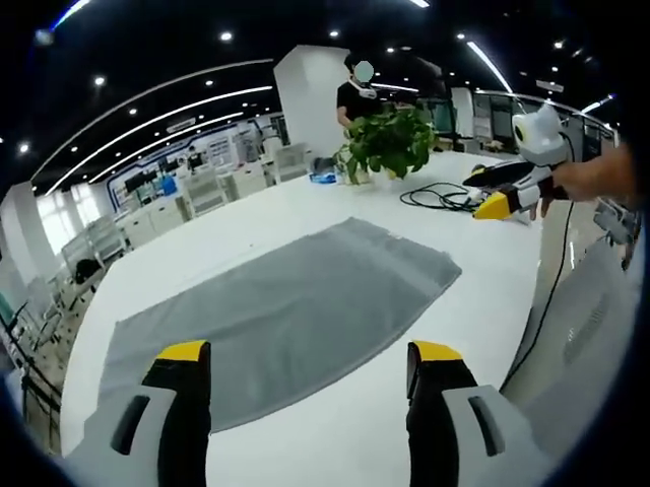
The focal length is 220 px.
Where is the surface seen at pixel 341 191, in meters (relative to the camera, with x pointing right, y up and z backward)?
(0.090, 0.219, -0.820)

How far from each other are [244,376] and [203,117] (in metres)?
6.762

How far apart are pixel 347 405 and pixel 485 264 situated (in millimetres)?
344

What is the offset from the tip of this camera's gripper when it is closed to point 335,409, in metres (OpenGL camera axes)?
(0.021, -0.125, -0.060)

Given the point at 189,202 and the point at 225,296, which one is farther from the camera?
the point at 189,202

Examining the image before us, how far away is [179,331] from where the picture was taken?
317 mm

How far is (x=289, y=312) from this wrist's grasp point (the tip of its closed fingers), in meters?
0.213

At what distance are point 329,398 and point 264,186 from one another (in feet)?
9.248

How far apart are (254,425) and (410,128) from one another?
2.696ft

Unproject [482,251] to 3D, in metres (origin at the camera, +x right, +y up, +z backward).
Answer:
(0.338, -0.007, -0.349)

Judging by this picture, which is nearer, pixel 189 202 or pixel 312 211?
pixel 312 211

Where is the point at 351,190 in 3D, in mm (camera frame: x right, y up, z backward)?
(130, 223, -813)

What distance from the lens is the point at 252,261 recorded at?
487 millimetres

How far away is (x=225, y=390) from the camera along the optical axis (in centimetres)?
21.6

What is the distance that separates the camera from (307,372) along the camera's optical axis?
23.1 cm

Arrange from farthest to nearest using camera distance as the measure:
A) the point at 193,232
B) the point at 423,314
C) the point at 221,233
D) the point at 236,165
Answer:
the point at 236,165
the point at 193,232
the point at 221,233
the point at 423,314

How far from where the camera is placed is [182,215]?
89.66 inches

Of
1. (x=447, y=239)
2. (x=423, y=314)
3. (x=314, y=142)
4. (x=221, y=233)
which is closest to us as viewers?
(x=423, y=314)

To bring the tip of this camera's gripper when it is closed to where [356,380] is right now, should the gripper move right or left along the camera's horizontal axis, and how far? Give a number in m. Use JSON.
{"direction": "right", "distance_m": 0.047}

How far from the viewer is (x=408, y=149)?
0.599 meters

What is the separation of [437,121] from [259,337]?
201.5cm

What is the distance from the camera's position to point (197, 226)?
0.831 meters

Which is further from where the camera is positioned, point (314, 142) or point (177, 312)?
point (314, 142)

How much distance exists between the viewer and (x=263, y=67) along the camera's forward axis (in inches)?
127.34

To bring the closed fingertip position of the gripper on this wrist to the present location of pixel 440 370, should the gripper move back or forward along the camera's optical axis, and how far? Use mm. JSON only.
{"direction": "back", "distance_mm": 53}

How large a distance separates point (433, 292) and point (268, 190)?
98.6 centimetres

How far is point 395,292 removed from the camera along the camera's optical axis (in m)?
0.320
